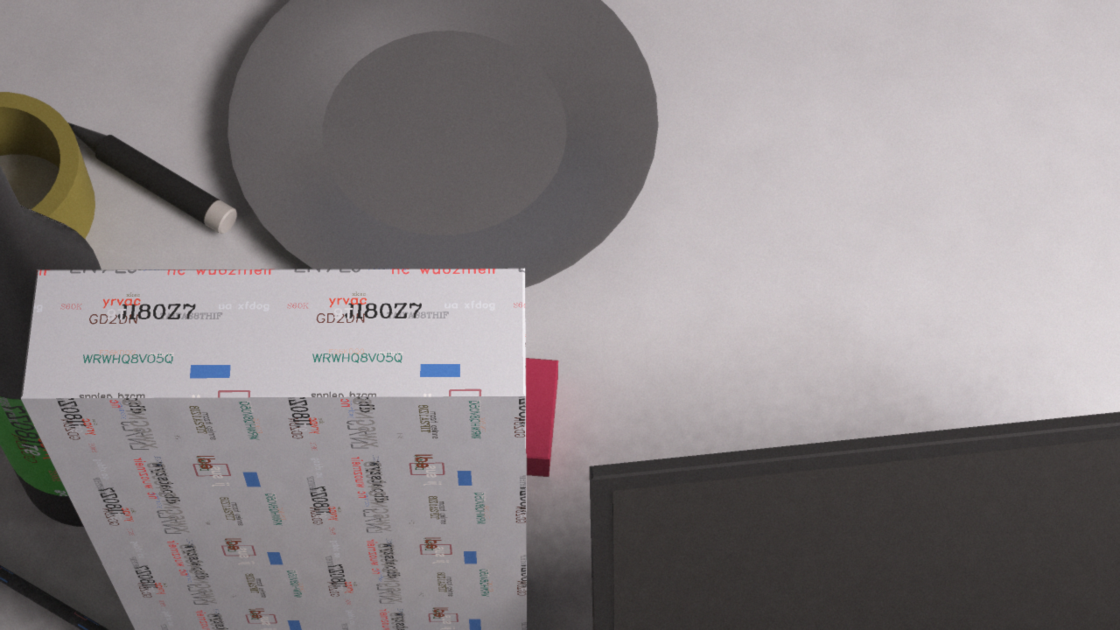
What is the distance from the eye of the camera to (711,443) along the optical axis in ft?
3.605

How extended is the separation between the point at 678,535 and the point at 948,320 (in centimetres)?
29.6

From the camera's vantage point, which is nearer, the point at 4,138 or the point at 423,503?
the point at 423,503

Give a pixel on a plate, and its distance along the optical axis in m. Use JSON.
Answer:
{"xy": [443, 132], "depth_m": 1.185}

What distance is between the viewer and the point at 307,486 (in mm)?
839

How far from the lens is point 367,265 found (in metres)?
1.131

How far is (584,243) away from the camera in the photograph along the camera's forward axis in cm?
113.5

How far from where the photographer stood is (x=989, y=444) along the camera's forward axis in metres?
0.888

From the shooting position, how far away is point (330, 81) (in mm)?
1200

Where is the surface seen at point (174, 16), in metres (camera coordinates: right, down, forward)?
(-0.228, -0.177, 1.227)

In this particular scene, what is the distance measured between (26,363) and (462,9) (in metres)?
0.512

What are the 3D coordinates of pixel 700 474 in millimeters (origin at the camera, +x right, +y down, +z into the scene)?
(60, 68, 880)

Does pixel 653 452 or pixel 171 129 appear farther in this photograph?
pixel 171 129

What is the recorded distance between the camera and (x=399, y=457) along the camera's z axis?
81.5cm

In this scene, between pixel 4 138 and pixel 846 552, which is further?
pixel 4 138

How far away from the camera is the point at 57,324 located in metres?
0.780

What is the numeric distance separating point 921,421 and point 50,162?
1.670 feet

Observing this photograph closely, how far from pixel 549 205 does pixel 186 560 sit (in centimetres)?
34.1
